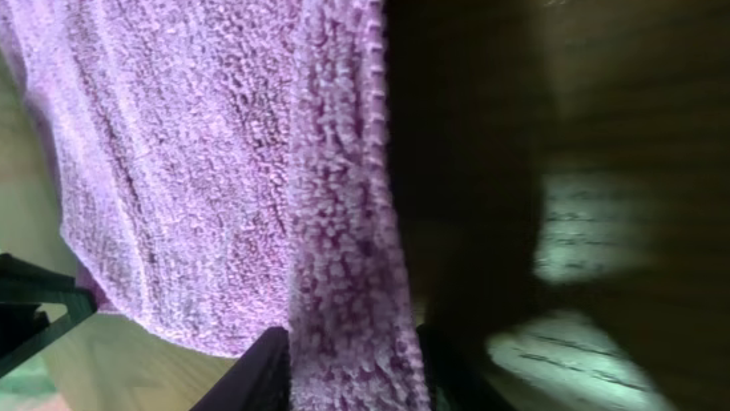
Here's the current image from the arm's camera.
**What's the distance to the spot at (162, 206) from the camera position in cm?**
15.5

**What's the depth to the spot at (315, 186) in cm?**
7.7

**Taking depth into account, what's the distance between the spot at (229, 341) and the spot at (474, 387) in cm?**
9.8

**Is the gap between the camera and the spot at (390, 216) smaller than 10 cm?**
Yep.

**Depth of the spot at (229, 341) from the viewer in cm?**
14.1

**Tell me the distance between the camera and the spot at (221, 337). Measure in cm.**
14.4

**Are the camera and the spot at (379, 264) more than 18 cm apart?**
Nope.

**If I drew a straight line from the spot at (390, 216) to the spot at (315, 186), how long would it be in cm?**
1.5

